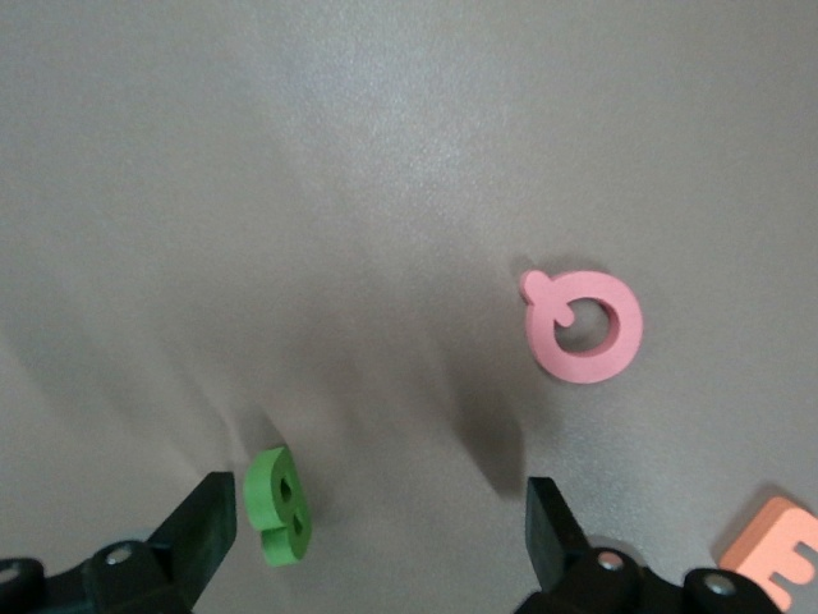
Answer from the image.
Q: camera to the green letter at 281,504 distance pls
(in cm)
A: 14.5
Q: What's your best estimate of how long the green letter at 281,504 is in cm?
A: 3.3
